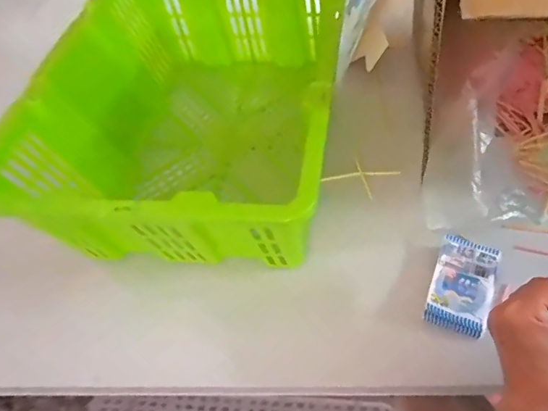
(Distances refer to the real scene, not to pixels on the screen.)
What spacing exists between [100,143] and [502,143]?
21.15 inches

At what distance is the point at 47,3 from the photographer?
1101 millimetres

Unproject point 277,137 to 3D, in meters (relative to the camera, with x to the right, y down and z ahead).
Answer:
(0.011, -0.100, 0.651)

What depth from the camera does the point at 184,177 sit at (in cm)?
64.5

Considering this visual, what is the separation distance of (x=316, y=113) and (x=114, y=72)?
13.93 inches

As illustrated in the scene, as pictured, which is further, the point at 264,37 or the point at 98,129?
the point at 264,37

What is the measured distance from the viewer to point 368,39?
2.179ft

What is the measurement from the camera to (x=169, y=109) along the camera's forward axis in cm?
75.2

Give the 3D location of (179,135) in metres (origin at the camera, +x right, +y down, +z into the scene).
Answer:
(-0.139, -0.105, 0.705)

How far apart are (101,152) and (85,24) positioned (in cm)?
16.3

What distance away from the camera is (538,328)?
287 mm

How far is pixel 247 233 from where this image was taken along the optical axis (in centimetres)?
44.5

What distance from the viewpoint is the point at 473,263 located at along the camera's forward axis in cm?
44.9

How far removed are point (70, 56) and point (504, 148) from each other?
564 millimetres

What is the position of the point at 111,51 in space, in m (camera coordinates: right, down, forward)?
(-0.217, -0.209, 0.657)

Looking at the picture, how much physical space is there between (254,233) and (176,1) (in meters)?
0.479

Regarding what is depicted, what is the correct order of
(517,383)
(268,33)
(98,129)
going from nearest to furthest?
(517,383)
(98,129)
(268,33)

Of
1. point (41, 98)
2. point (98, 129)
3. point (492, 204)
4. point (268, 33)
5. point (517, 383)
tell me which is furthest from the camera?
point (268, 33)

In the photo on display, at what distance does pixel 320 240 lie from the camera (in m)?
0.556

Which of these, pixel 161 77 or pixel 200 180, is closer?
pixel 200 180

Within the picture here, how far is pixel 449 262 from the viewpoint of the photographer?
454mm

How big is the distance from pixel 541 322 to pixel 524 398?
62 mm

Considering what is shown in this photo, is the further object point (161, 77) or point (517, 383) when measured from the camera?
point (161, 77)
